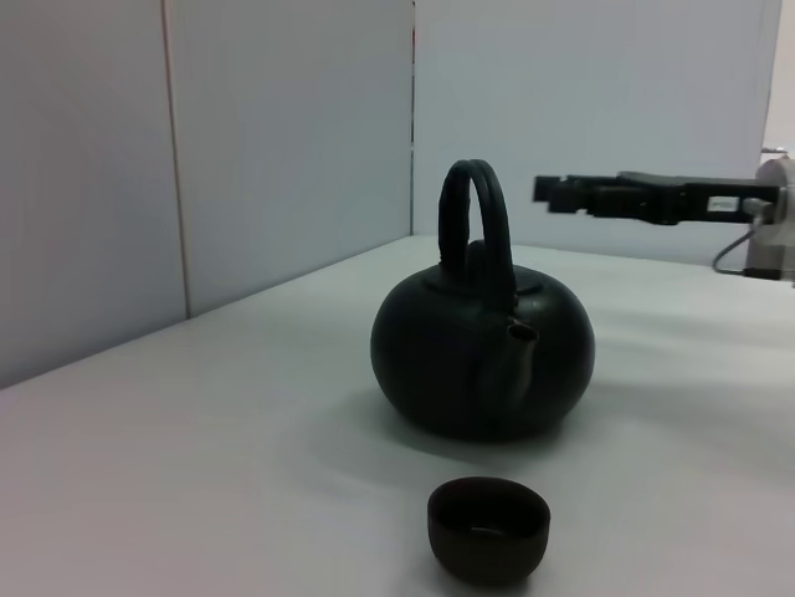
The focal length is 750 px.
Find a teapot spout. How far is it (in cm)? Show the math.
Location: (506, 373)
Opposite edges: (485, 362), (531, 381)
Span in pixels = sqrt((531 - 485)^2 + (381 - 362)^2) = 50 px
Real span ≈ 2.5 cm
Distance = focal length * real span / span in pixels = 750 * 2.5 / 50 = 37.5 cm
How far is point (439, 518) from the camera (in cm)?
31.4
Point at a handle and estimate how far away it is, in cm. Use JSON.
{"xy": [467, 171], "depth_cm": 41.3}
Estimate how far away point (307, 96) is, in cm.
75.1
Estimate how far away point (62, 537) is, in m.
0.349
